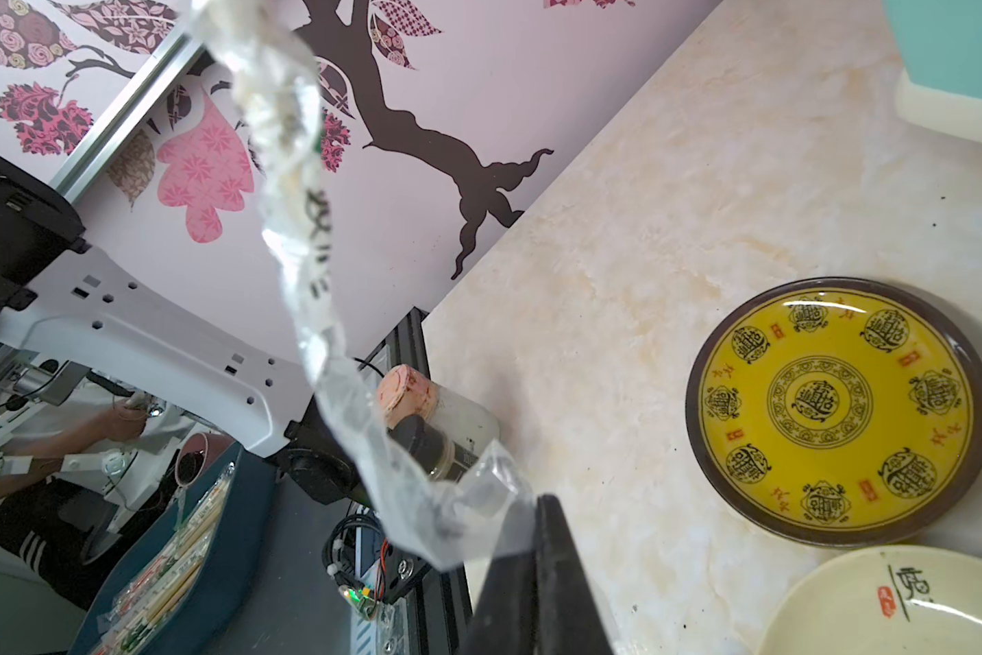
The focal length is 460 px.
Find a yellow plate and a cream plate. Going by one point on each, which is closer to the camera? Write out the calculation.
Yellow plate: at (841, 403), depth ≈ 26.3 cm
Cream plate: at (909, 617), depth ≈ 19.6 cm
Comparison: 19.6 < 26.3
Answer: cream plate
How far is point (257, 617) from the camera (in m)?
0.524
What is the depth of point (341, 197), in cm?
67.2
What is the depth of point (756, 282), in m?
0.353
